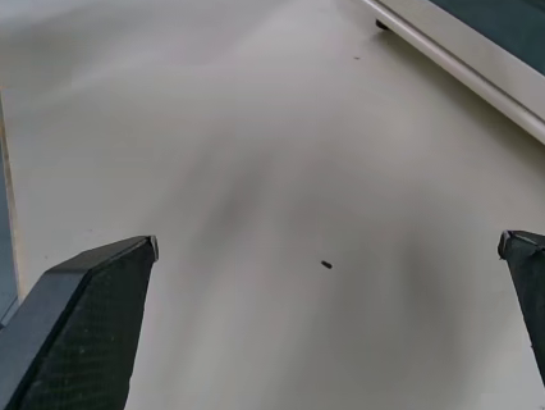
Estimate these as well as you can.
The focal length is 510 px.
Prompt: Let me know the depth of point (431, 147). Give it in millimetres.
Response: Approximately 265 mm.

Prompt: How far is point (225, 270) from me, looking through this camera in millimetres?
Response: Approximately 205 mm.

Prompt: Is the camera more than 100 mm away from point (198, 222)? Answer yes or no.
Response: Yes.

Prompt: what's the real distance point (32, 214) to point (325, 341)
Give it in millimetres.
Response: Approximately 144 mm.

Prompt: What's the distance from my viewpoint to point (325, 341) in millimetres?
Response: Approximately 180 mm.

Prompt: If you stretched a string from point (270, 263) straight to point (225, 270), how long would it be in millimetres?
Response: Approximately 18 mm.

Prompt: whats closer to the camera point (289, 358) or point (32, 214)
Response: Point (289, 358).

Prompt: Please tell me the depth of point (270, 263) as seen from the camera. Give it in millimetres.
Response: Approximately 208 mm.

